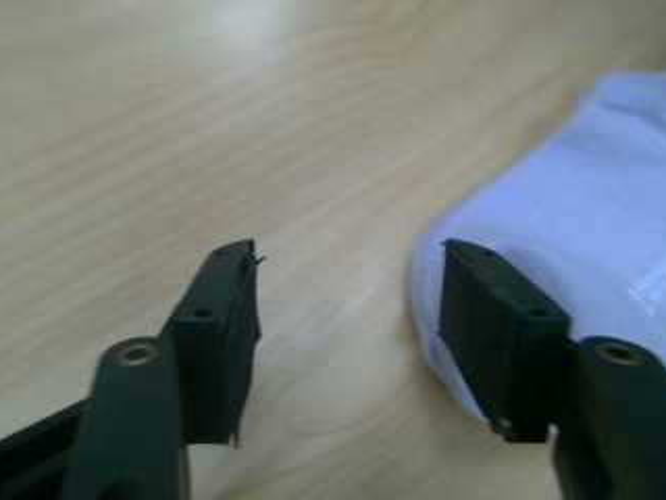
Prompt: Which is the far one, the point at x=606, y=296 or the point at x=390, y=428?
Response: point at x=606, y=296

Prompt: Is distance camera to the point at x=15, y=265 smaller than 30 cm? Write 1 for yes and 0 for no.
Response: 1

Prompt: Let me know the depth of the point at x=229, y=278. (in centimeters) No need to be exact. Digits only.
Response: 8

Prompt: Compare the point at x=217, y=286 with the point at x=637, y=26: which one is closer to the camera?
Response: point at x=217, y=286

